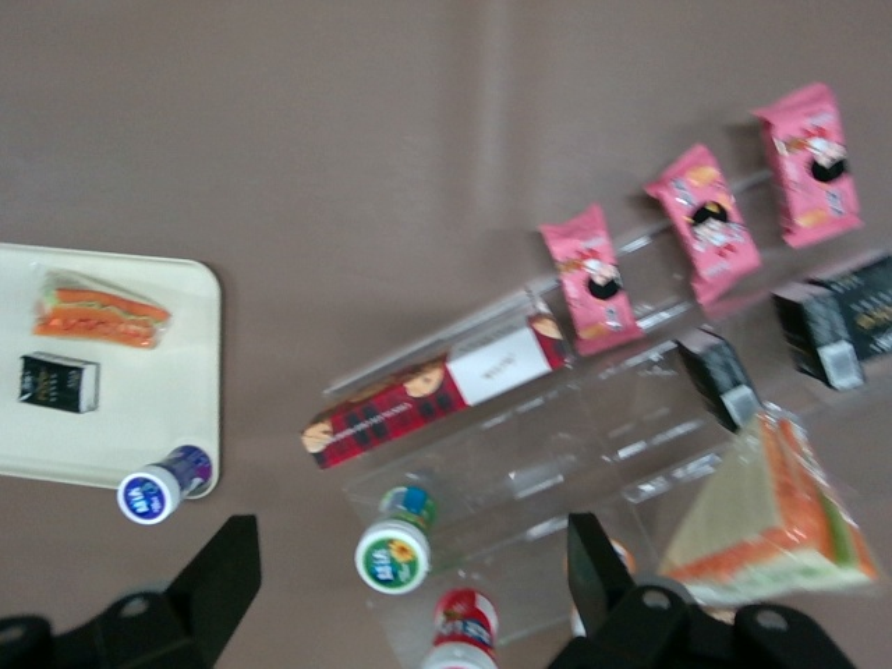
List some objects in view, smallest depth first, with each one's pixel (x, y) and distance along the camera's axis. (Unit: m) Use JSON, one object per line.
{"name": "wrapped triangle sandwich", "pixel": [768, 521], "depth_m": 0.311}
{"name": "small black box", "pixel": [816, 332], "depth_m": 0.379}
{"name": "small black box", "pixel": [711, 361], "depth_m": 0.389}
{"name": "pink snack packet", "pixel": [803, 135], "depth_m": 0.430}
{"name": "pink snack packet", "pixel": [701, 208], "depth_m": 0.447}
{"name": "red plaid cookie box", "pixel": [414, 397], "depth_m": 0.449}
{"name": "pink snack packet", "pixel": [581, 251], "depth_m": 0.463}
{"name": "small black box", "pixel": [46, 379], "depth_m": 0.571}
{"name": "wrapped triangle sandwich", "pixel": [71, 304], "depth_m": 0.573}
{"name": "white tray", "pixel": [154, 403], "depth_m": 0.594}

